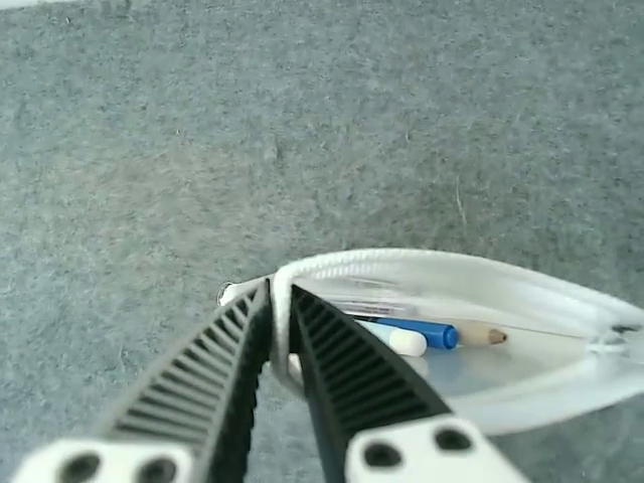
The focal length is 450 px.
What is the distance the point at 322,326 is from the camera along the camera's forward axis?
11.2 cm

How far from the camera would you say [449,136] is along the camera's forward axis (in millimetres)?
384

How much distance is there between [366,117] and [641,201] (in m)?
0.228

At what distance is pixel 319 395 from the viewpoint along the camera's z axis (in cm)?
9.3

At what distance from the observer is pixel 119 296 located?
0.348 meters

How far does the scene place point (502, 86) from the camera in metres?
0.397

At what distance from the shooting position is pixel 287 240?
0.358m

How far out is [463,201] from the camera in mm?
364

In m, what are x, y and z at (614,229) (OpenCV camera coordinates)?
(0.226, -0.011, 0.352)

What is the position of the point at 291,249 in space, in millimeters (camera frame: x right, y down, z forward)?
(-23, 4, 356)

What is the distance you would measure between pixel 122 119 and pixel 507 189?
336mm

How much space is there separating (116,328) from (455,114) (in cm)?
32.4

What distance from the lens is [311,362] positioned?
0.333ft

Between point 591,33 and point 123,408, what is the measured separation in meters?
0.483

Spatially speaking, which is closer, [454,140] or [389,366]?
[389,366]

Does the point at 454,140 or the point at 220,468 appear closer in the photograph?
the point at 220,468
